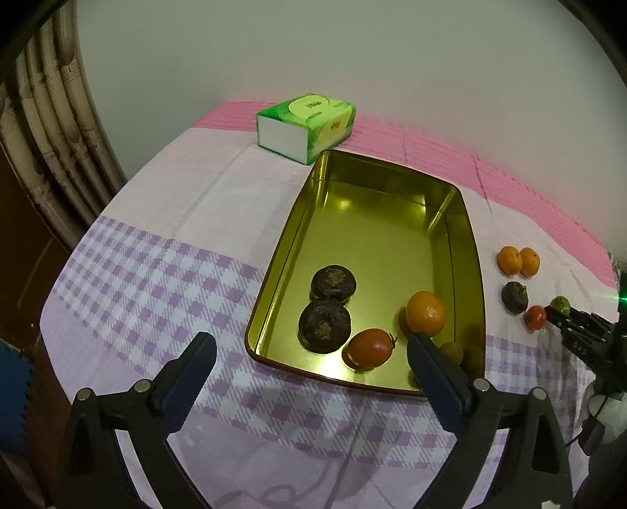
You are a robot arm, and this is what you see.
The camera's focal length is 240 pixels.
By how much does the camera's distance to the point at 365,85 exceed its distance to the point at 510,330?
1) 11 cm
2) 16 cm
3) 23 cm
2)
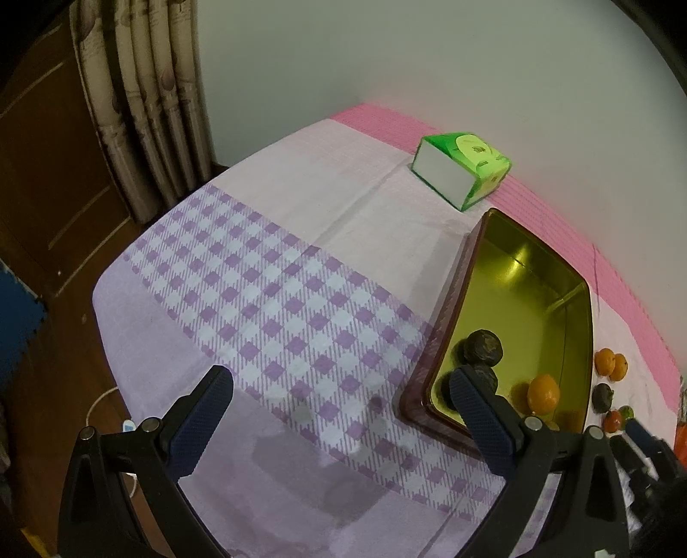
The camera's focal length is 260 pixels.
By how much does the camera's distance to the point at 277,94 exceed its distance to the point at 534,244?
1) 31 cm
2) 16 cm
1)
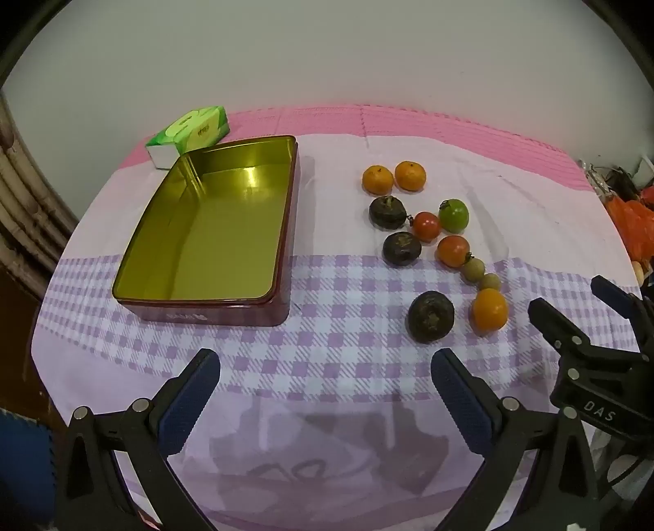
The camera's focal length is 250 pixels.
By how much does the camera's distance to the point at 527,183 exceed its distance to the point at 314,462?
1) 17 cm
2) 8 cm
1)
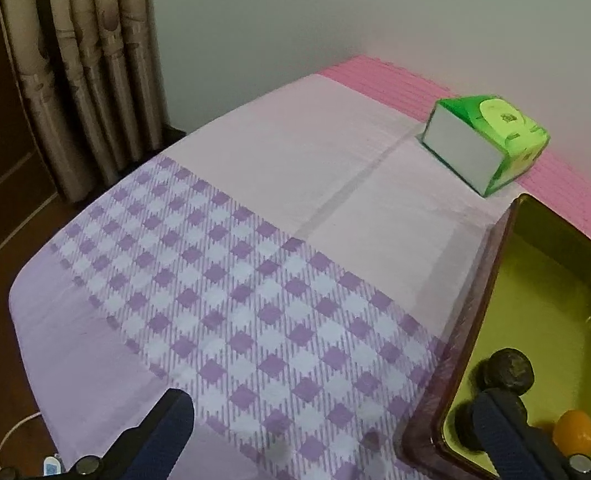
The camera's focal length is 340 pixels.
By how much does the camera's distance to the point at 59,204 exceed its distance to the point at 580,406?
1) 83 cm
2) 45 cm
1)
